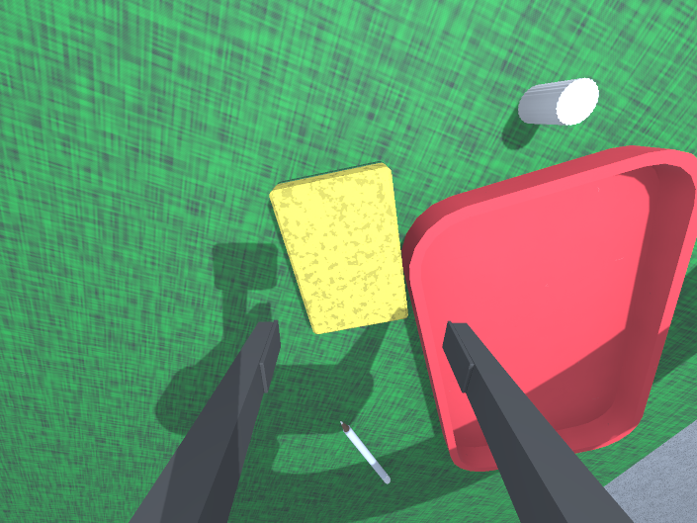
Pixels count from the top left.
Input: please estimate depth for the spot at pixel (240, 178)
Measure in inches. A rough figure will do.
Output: The spot at pixel (240, 178) sits about 7 in away.
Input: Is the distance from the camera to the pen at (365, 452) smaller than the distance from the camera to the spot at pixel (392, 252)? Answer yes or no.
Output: no
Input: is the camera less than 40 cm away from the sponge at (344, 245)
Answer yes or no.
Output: yes
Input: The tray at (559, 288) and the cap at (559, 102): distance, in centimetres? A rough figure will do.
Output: It comes to 14 cm.
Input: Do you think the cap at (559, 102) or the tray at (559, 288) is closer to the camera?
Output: That's the cap.
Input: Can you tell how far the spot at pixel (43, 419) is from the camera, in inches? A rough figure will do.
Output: The spot at pixel (43, 419) sits about 10 in away.
